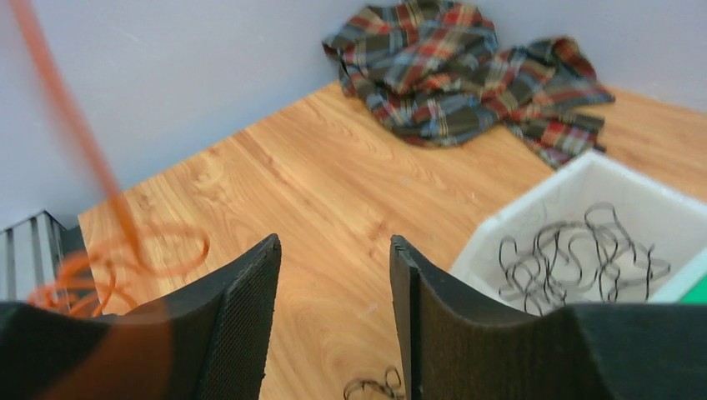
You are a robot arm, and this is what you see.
**If this image were split down the middle into two tiles, which tile would lack the white plastic bin @ (x=661, y=217), right or left?**
left

**Gust hitting the white plastic bin @ (x=661, y=217) on its outward-facing side: would it move right or left in the photo?**
left

